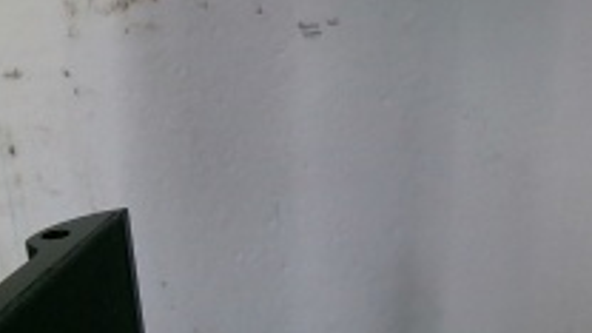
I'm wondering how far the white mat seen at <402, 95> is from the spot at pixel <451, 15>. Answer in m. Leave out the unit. 0.036
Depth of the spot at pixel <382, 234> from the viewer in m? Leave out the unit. 0.257
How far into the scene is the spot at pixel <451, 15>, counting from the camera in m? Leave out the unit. 0.244
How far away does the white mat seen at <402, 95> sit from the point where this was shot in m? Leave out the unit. 0.250
